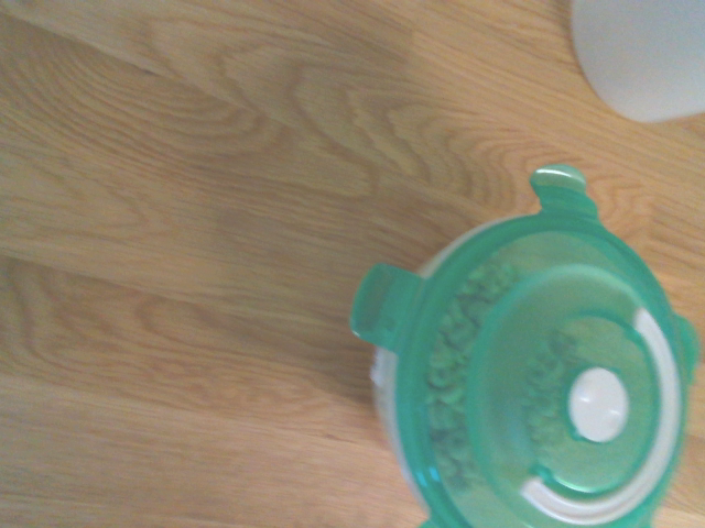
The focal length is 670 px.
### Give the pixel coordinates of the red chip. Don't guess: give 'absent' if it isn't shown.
absent

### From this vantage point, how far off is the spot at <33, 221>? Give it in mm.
288 mm.

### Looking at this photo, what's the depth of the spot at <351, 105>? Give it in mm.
356 mm.

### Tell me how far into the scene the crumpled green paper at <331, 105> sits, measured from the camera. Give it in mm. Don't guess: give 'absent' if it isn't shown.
absent

